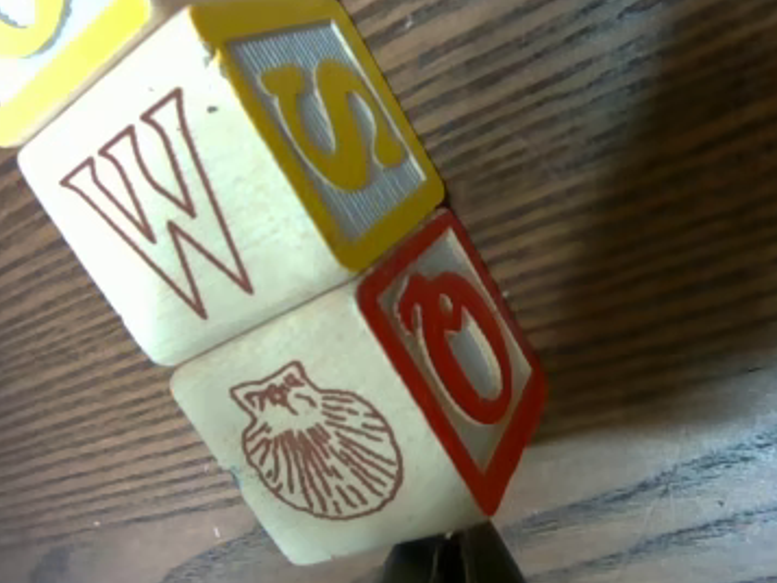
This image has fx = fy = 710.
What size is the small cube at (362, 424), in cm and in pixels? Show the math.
Physical size ≈ 4.1 cm
Endpoints: (244, 495), (518, 331)
Size in pixels = sqrt((518 - 244)^2 + (495 - 331)^2) = 319 px
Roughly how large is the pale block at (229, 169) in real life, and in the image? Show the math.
Physical size ≈ 4.1 cm
Endpoints: (85, 268), (375, 70)
Size in pixels = sqrt((375 - 85)^2 + (268 - 70)^2) = 351 px
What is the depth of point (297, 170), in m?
0.070
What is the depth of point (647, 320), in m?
0.092
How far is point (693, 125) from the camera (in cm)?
8.1
